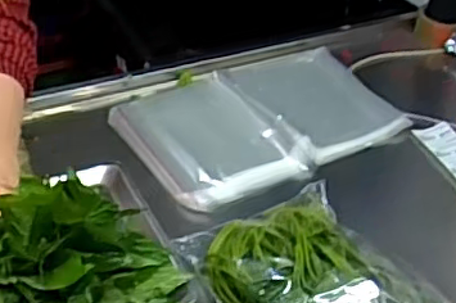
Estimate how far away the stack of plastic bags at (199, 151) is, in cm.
106.9
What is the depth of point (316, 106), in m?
1.020
